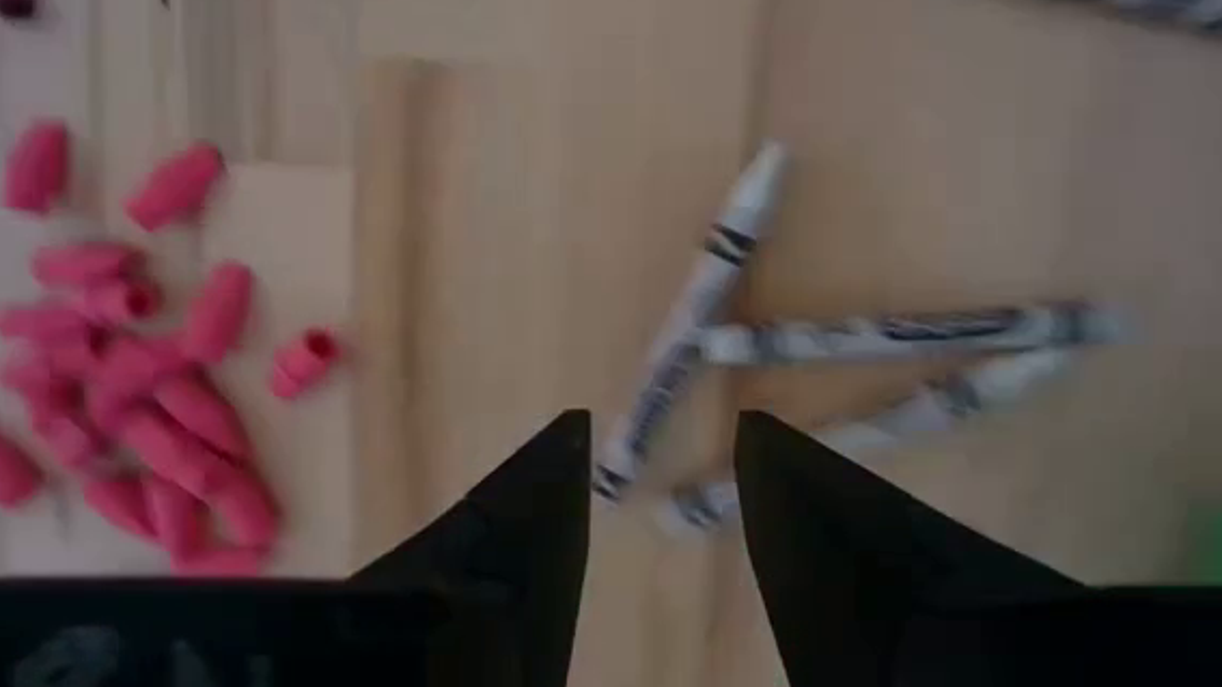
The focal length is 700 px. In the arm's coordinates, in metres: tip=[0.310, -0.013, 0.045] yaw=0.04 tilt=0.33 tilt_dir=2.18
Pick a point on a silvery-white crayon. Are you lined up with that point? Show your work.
Silvery-white crayon: pixel (675, 354)
Going straight down, the gripper lands at: (692, 392)
Error right in the image ≈ -0.004 m
Error up in the image ≈ 0.009 m
Image right, in the arm's axes = (cos(yaw), sin(yaw)) = (cos(0.04), sin(0.04)) = (0.999, 0.040)
Image up, in the arm's axes = (-sin(yaw), cos(yaw)) = (-0.040, 0.999)
Move = error right × image right + error up × image up = -0.004 × (0.999, 0.040) + 0.009 × (-0.040, 0.999) = (-0.004, 0.009) m
New position = tip + move = (0.310, -0.013) + (-0.004, 0.009) = (0.306, -0.004) m
Length of the move = √((-0.004)² + 0.009²) = 0.010 m
Lined up (within 0.02 m)? 0.010 < 0.02, so yes
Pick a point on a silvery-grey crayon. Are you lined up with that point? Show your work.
Silvery-grey crayon: pixel (1044, 326)
Going straight down, the gripper lands at: (692, 392)
Error right in the image ≈ 0.071 m
Error up in the image ≈ 0.016 m
Image right, in the arm's axes = (cos(yaw), sin(yaw)) = (cos(0.04), sin(0.04)) = (0.999, 0.040)
Image up, in the arm's axes = (-sin(yaw), cos(yaw)) = (-0.040, 0.999)
Move = error right × image right + error up × image up = 0.071 × (0.999, 0.040) + 0.016 × (-0.040, 0.999) = (0.070, 0.019) m
New position = tip + move = (0.310, -0.013) + (0.070, 0.019) = (0.380, 0.006) m
Length of the move = √(0.070² + 0.019²) = 0.073 m
Lined up (within 0.02 m)? 0.073 ≥ 0.02, so no
